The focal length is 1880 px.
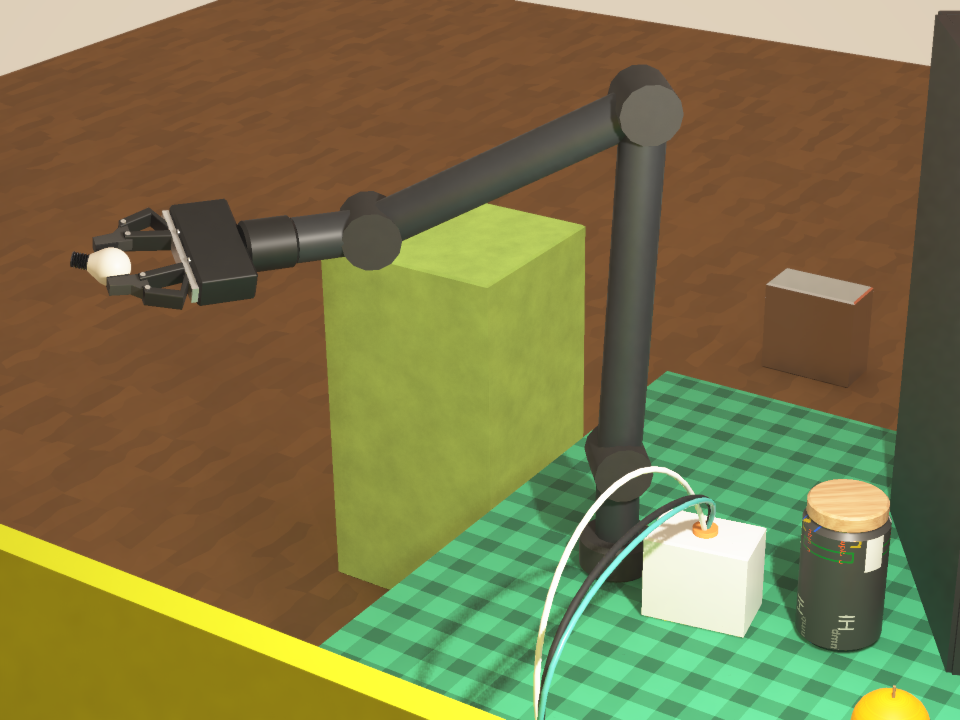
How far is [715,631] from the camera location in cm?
161.4

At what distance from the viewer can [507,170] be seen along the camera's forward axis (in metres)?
1.551

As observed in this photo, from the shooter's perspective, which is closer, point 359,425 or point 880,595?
point 880,595

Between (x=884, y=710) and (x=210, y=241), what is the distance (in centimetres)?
65.6

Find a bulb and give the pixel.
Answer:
(102, 263)

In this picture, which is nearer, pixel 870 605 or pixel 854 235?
pixel 870 605

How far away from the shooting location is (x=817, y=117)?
577.6cm

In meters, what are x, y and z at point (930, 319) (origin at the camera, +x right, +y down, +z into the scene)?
(0.387, -0.035, 1.610)

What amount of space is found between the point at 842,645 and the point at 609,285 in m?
0.361

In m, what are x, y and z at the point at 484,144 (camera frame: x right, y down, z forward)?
(0.013, -0.643, 5.599)

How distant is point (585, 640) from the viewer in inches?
63.27

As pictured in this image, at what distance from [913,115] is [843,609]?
14.596 feet

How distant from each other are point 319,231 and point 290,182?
3.794m

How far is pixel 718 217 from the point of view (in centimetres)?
504.2

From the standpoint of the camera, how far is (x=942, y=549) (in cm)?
156.8

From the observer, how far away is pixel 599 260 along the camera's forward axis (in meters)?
4.788

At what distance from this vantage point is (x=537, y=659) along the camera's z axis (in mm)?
1342

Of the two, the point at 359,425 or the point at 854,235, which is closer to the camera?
the point at 359,425
